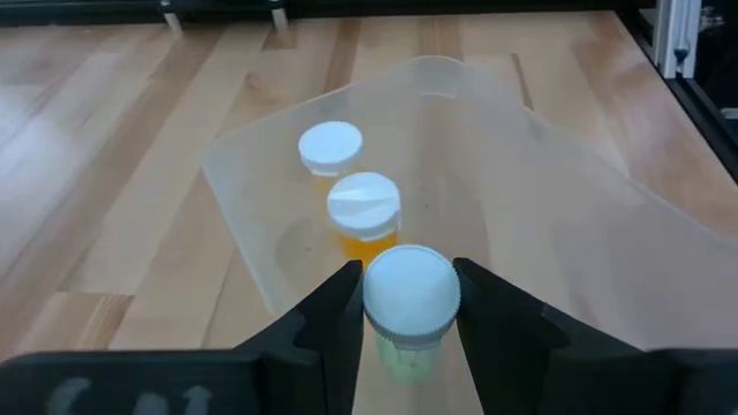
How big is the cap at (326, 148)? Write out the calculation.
Physical size ≈ 2.5 cm
Edges: (299, 148), (361, 148)
Size in pixels = 361 - 299 = 62 px
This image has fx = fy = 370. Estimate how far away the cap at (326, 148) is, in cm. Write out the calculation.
Depth = focal length · physical size / size in pixels = 370 · 2.5 / 62 = 14.9 cm
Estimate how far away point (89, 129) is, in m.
0.275
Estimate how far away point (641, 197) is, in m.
0.204
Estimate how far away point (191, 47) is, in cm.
34.4
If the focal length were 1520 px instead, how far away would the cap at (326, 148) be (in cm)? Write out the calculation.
Depth = focal length · physical size / size in pixels = 1520 · 2.5 / 62 = 61.3 cm
